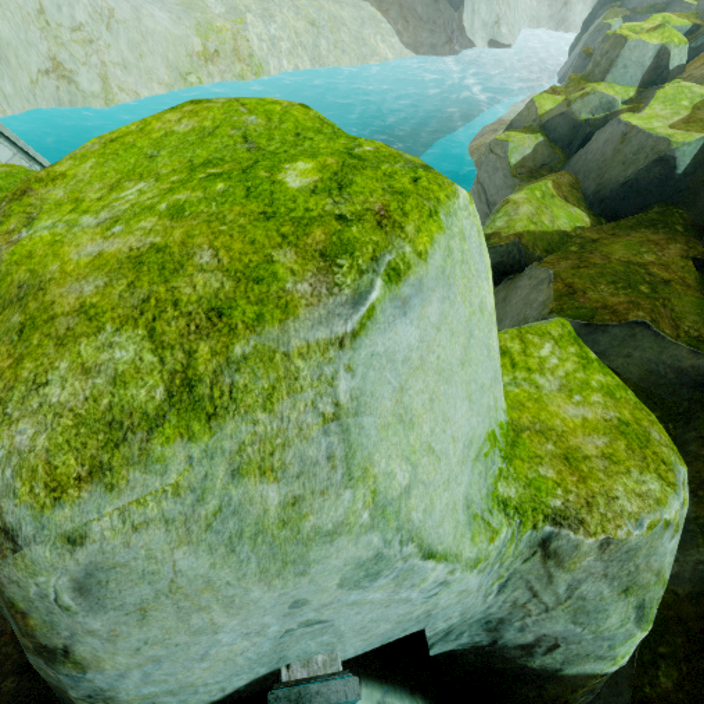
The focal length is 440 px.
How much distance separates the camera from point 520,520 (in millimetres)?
2673

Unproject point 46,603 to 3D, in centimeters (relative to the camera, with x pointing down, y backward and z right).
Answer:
(89, -149, -108)

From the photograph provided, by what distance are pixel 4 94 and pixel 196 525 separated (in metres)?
33.1

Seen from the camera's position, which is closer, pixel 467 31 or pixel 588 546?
pixel 588 546

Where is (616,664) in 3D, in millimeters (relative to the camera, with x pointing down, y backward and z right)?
(2189, -3182, 1839)

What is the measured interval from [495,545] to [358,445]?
1.46 metres

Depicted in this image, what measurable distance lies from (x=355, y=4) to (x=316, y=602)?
2108 inches

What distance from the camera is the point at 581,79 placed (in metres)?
21.1

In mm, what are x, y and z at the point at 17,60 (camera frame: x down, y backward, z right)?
(-16346, -24071, -18794)

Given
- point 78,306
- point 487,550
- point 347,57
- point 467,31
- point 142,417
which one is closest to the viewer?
point 142,417

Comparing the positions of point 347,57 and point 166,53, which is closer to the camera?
point 166,53

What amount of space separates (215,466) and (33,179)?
7.04 feet

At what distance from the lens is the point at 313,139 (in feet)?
8.48

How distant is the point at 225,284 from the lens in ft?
5.26

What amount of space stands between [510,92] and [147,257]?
6110cm

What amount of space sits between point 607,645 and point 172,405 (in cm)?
337

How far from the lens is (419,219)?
1.83m

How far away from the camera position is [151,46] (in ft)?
96.0

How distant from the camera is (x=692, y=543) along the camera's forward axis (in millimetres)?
8412

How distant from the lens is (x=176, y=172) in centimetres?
229

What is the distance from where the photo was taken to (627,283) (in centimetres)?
1098

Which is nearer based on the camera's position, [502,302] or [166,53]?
[502,302]

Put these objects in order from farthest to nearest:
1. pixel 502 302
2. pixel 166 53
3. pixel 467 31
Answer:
pixel 467 31, pixel 166 53, pixel 502 302
